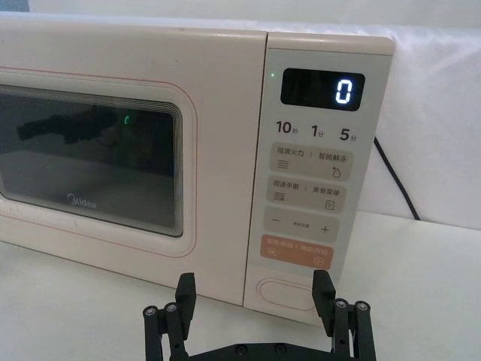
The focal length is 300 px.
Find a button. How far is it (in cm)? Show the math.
Pixel: (316, 227)
Edges: (264, 217), (337, 231)
Size in the image = sqrt((337 - 264)^2 + (231 - 217)^2) = 74 px
Actual size: about 5.9 cm
Depth = focal length * actual size / size in the image = 300 * 5.9 / 74 = 23.9 cm
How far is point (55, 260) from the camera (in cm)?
35.3
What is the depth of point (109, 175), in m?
0.282
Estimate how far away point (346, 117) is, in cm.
20.0
